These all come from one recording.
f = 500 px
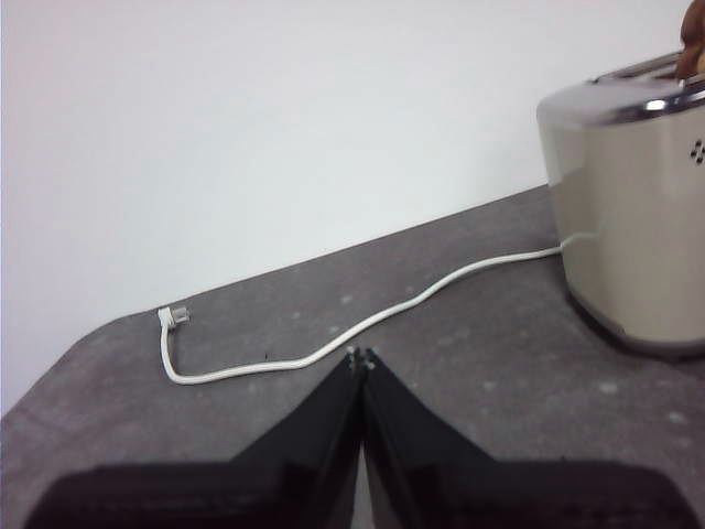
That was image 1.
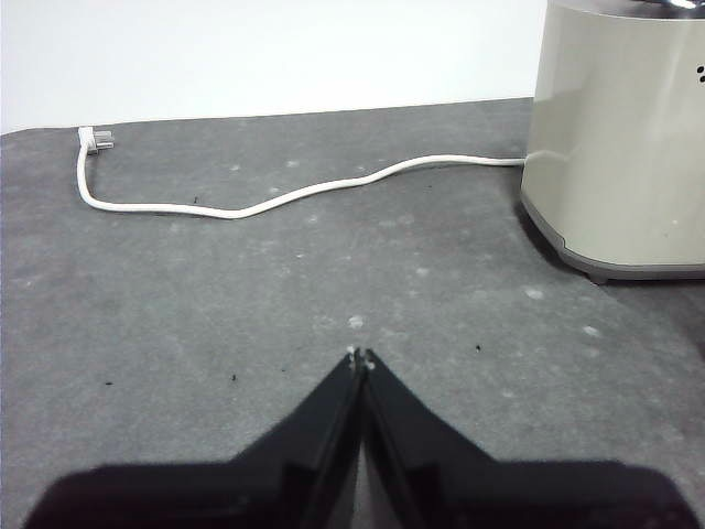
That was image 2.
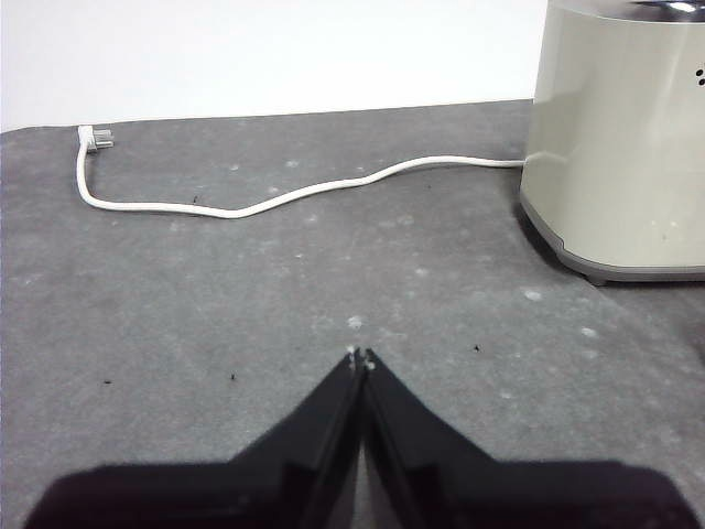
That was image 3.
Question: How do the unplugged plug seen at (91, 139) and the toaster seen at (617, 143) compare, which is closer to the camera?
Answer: The toaster

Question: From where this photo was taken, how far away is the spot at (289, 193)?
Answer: 492mm

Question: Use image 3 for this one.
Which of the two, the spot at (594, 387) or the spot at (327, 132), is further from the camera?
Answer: The spot at (327, 132)

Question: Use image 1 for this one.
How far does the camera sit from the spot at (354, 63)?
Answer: 671mm

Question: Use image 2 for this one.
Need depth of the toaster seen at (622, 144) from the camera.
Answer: 292mm

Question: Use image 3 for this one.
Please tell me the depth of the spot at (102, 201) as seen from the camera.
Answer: 469mm

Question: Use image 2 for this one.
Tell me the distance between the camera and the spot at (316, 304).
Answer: 341mm

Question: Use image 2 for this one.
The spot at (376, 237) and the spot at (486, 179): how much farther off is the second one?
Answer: 91mm

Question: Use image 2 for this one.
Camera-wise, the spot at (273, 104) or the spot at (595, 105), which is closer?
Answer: The spot at (595, 105)

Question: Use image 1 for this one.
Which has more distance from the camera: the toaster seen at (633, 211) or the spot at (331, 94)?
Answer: The spot at (331, 94)

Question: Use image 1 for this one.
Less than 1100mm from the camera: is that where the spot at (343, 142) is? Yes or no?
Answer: Yes

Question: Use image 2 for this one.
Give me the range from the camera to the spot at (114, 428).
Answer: 260mm

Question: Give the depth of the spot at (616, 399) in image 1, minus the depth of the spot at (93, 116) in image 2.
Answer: -358mm

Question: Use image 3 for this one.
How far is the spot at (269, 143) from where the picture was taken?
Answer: 608mm

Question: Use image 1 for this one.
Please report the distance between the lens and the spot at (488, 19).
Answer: 671mm

